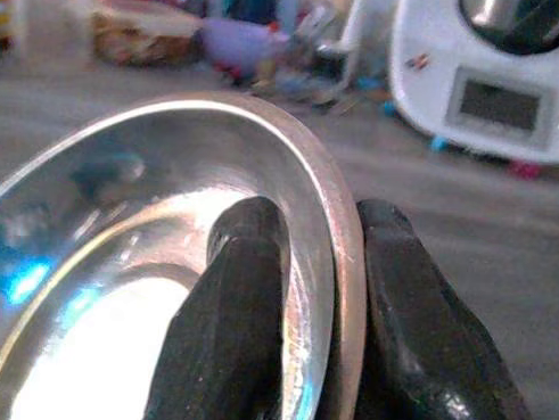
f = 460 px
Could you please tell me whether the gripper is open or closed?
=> Closed on the rim
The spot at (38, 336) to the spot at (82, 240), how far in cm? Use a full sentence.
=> The direct distance between the spot at (38, 336) and the spot at (82, 240) works out to 3.6 cm.
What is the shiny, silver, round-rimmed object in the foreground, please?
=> It is a metal bowl.
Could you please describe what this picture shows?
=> Two dark gripper fingers hold the rim of a shiny metal bowl above a grey surface, with a white device with a dark display and assorted clutter blurred in the background.
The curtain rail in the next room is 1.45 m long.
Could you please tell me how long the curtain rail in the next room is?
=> 1.45 m
